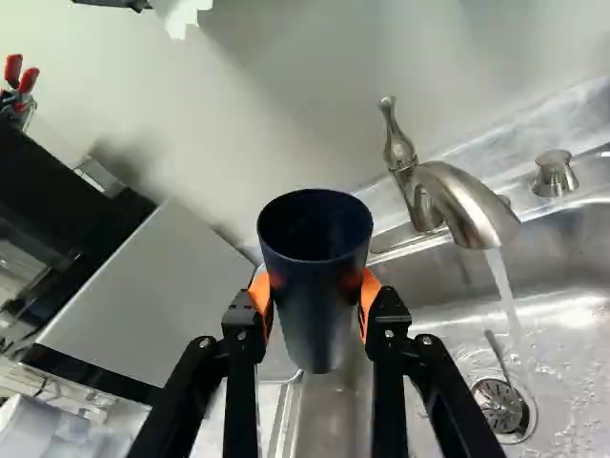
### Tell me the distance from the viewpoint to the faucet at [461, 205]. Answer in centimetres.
20.6 centimetres

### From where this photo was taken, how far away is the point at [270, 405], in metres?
0.398 metres

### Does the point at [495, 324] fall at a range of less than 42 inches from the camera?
yes

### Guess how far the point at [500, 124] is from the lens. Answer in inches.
15.7 inches

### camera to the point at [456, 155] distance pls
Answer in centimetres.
43.4 centimetres

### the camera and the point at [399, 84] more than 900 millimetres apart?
no

